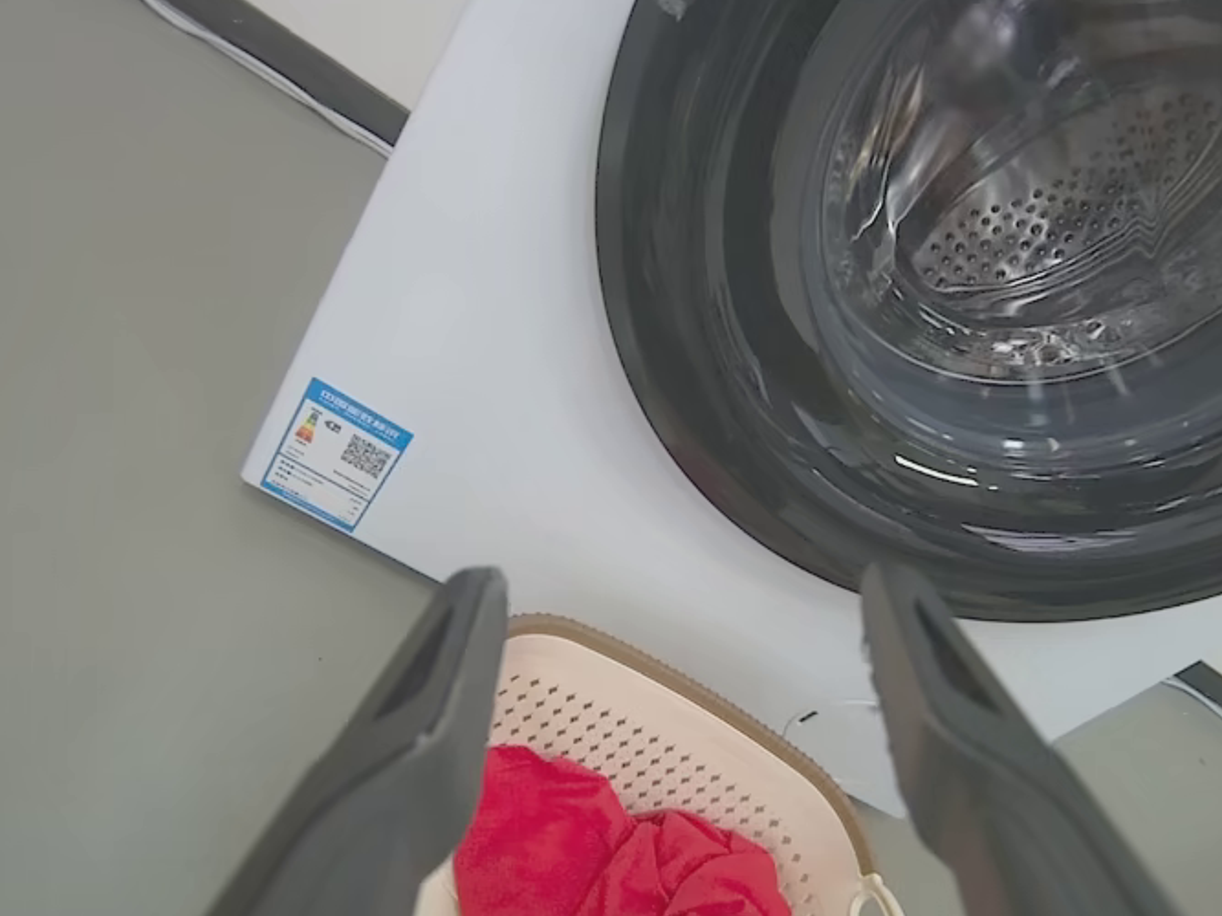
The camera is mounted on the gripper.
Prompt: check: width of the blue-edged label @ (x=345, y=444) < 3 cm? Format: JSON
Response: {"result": false}

